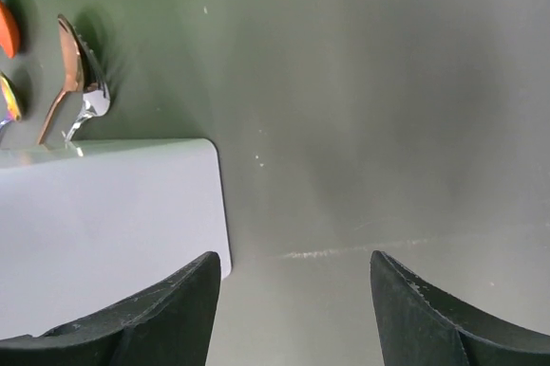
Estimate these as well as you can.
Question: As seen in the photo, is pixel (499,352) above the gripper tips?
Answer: No.

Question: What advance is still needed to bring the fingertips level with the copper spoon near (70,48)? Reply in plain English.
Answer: The remaining forward travel before the fingers are even with the copper spoon near (70,48) is 15.9 cm.

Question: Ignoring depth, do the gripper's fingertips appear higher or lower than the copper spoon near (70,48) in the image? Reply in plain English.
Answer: The gripper's fingertips are lower in the image.

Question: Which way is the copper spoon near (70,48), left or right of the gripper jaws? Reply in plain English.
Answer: The lateral correction needed for the copper spoon near (70,48) is to the left.

